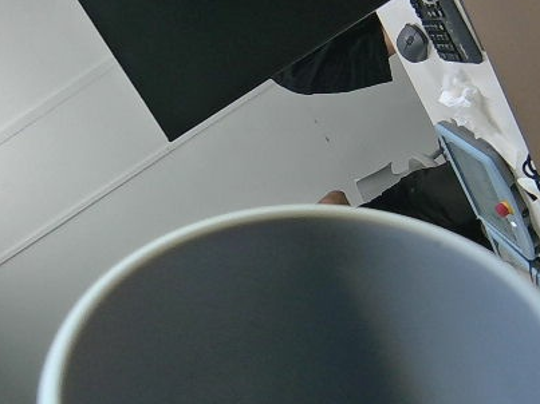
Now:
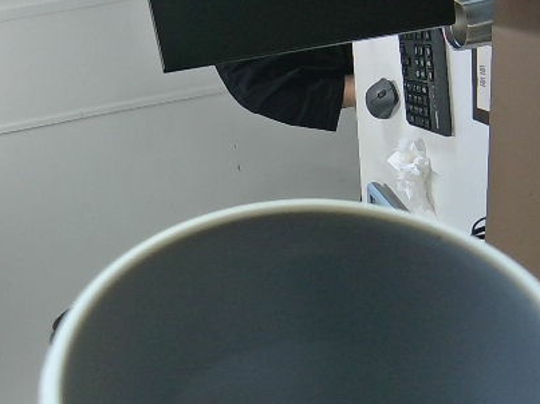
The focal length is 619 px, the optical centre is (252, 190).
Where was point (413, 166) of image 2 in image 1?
[463, 99]
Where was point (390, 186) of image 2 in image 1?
[456, 121]
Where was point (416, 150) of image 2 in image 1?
[460, 83]
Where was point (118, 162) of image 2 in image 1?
[217, 177]
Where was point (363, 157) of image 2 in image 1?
[423, 99]
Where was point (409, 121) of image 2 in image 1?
[442, 57]
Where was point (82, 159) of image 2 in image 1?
[185, 187]
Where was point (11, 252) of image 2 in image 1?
hidden
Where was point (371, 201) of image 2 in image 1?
[444, 140]
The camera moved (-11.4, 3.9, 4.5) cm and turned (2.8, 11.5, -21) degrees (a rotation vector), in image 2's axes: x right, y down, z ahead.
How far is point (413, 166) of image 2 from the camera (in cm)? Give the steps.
Same point in image 1: (463, 99)
Lens distortion: small
Without the rotation = (463, 99) rotated by (-2.8, -11.5, 21) degrees = (346, 188)
Parallax in x = 346 - 413 = -67 px
Pixels from centre = 346 - 252 = 94 px
Depth = (focal length * move right - pixels from centre * move ahead) / parallax = (619 * (-11.4) - 94 * 4.5) / (-67) = (-7056.6 - 423) / (-67) = -7479.6 / (-67) = 111.6 cm
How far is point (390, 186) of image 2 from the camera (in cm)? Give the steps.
Same point in image 1: (456, 121)
Lens distortion: small
Without the rotation = (456, 121) rotated by (-2.8, -11.5, 21) degrees = (333, 205)
Parallax in x = 333 - 390 = -57 px
Pixels from centre = 333 - 252 = 81 px
Depth = (focal length * move right - pixels from centre * move ahead) / parallax = (619 * (-11.4) - 81 * 4.5) / (-57) = (-7056.6 - 364.5) / (-57) = -7421.1 / (-57) = 130.2 cm
